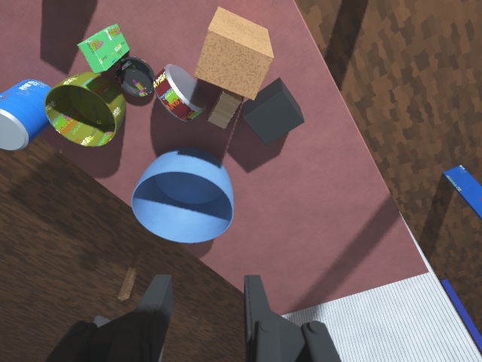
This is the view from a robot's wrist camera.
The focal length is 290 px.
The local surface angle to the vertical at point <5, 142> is 90 degrees.
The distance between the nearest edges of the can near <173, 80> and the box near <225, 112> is 17 millimetres.
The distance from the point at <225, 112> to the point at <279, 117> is 94 millimetres.
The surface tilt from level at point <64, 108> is 84 degrees.
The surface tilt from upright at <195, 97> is 0 degrees.
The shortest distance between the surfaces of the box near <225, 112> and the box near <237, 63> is 50 millimetres.
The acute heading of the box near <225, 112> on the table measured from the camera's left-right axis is 60 degrees.
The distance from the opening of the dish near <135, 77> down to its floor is 11 millimetres.
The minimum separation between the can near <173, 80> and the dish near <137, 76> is 13 millimetres.
